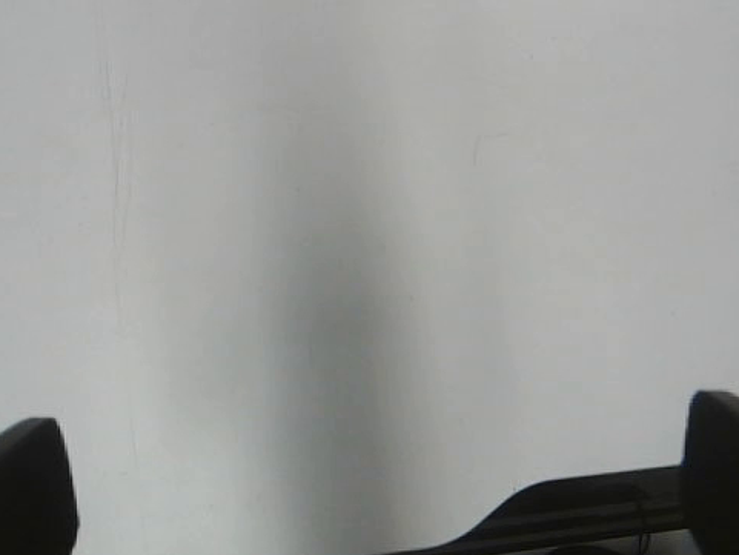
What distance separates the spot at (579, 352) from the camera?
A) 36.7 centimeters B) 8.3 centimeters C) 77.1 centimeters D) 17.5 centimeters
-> A
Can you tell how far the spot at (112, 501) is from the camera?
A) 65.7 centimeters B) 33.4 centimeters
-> B
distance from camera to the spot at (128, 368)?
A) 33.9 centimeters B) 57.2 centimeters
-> A
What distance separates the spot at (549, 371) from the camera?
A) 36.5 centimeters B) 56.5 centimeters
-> A
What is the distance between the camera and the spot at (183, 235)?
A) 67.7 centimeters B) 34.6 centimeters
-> B
